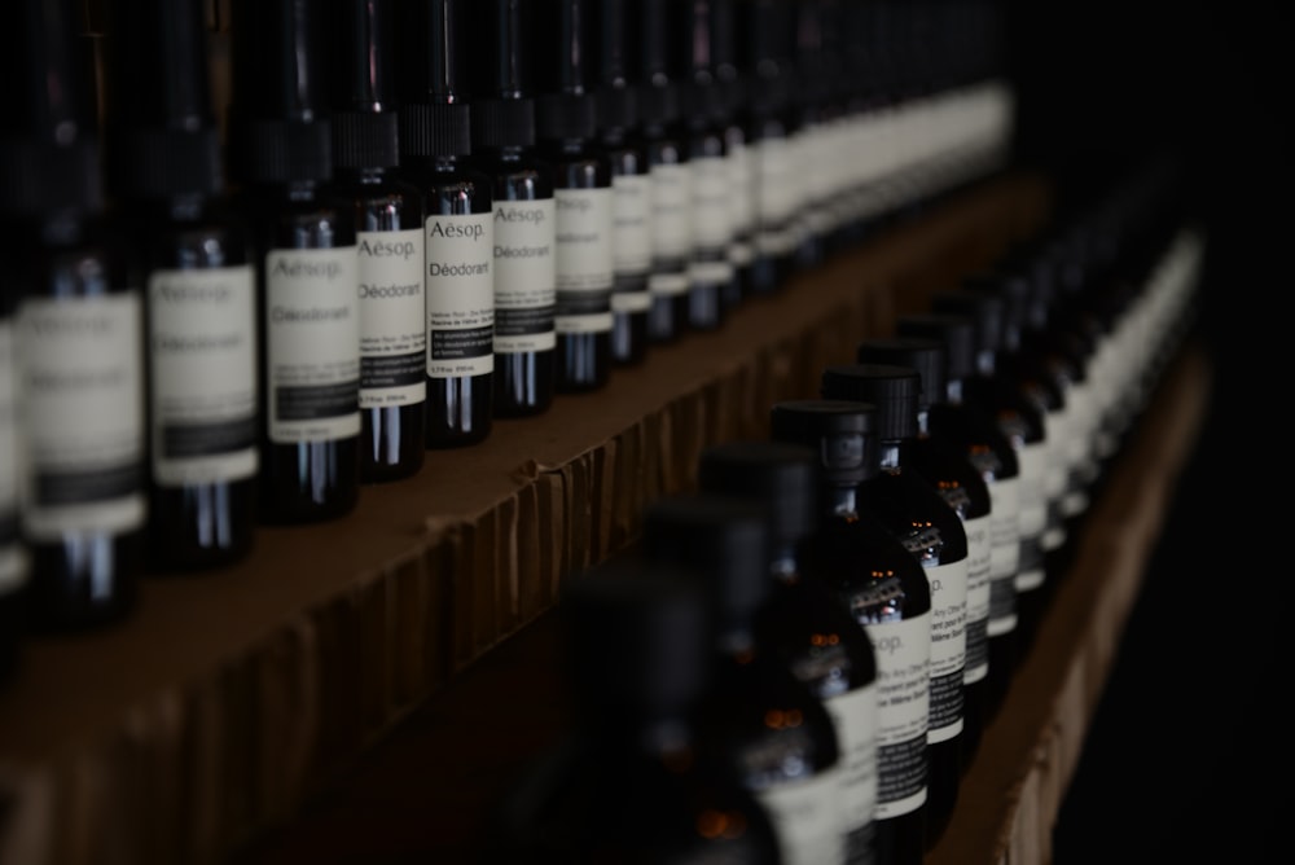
> which is nearer, the dark glass bottle seen at [930, 549] or the surface at [20, 132]
Format: JSON
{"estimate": "surface at [20, 132]"}
> I need to know which of the black bottle cap seen at [636, 637] and the surface at [290, 154] is farther from the camera. Format: JSON
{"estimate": "surface at [290, 154]"}
> In three-dimensional space, how far apart are the dark glass bottle seen at [930, 549] and the black bottle cap seen at [636, 637]? (in centimeters) Format: JSON
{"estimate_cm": 22.2}
> distance from the surface at [343, 613] to the surface at [290, 154]? (in centimeters) Format: JSON
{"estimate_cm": 11.5}
> Is the surface at [343, 613] nearer than 28 cm to the camera or not? Format: JSON
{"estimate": false}
> Estimate the camera's range to the surface at [168, 123]. (in centimeters) Format: JSON
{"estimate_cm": 56.5}
> Measure the surface at [168, 123] to the surface at [20, 132], straight line. (in centimeters) Format: JSON
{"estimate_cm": 5.6}
